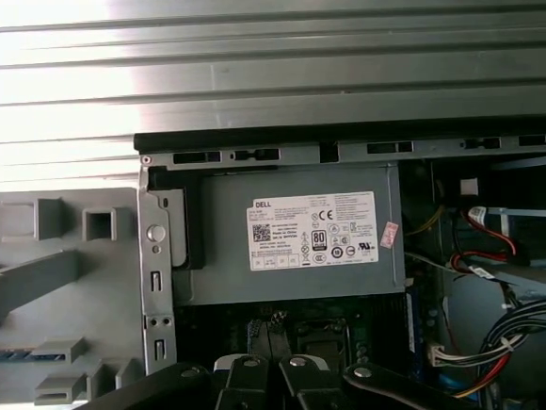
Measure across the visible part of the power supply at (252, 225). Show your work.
True size ≈ 13.7 cm
Edges: (169, 231), (400, 215)
Size in the image = √((400 - 169)² + (231 - 215)²) = 232 px
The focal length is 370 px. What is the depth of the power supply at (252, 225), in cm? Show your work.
Depth = focal length · true size / size in the image = 370 · 13.7 / 232 = 21.8 cm
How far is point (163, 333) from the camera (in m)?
0.21
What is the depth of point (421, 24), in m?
0.39
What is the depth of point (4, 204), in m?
0.34
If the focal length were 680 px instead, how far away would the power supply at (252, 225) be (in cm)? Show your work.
Depth = focal length · true size / size in the image = 680 · 13.7 / 232 = 40.2 cm
